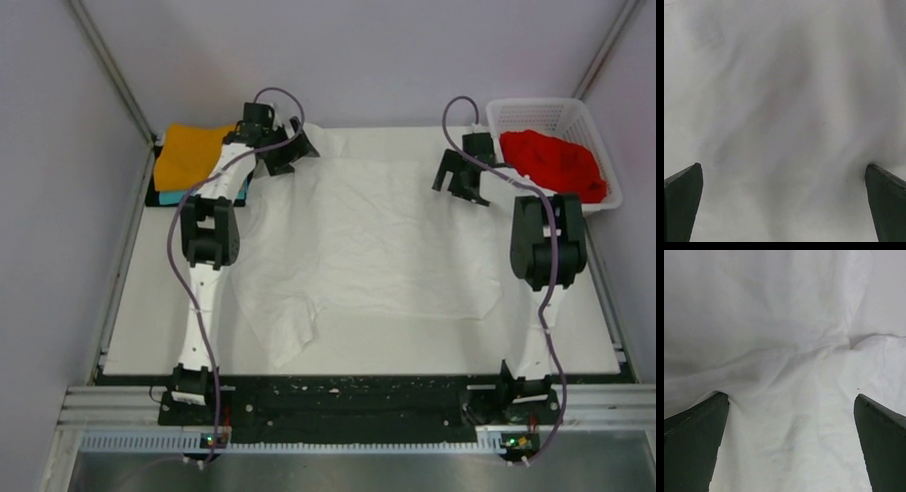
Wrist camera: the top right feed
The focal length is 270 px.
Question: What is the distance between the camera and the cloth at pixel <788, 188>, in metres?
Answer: 0.158m

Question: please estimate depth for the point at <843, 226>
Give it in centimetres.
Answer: 15.6cm

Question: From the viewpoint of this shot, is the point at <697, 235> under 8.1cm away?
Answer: nope

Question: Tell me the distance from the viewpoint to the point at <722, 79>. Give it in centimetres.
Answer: 15.5cm

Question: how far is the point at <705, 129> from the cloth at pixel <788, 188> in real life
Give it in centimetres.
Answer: 6.0cm

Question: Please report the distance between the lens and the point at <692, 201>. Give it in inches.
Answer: 5.1in

